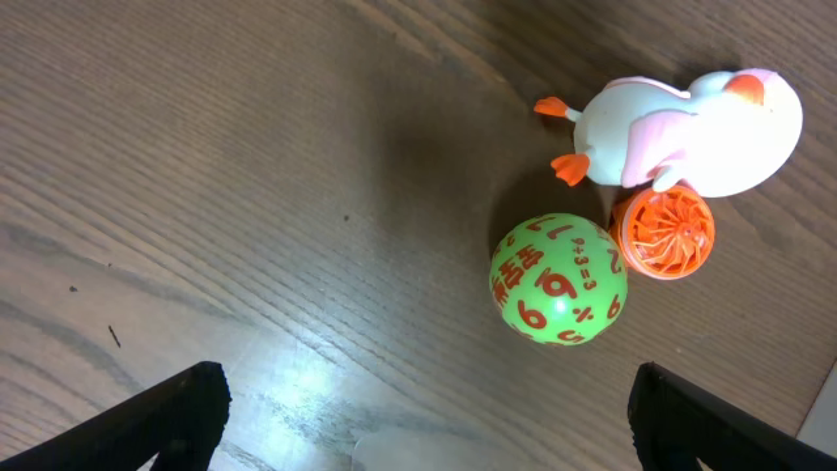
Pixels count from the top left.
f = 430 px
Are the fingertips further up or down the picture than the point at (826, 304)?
Down.

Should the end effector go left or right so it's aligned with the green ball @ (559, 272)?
Right.

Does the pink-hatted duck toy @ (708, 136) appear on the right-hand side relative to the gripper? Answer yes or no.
Yes.

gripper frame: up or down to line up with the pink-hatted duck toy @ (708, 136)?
Up.

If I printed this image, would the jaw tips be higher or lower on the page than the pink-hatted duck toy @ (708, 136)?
Lower.

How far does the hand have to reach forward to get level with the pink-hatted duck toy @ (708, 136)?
13.7 centimeters.

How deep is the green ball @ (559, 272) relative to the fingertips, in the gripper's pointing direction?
8.9 centimeters.

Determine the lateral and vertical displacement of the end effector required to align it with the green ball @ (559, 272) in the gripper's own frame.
Right 6.1 centimeters, then down 2.4 centimeters.

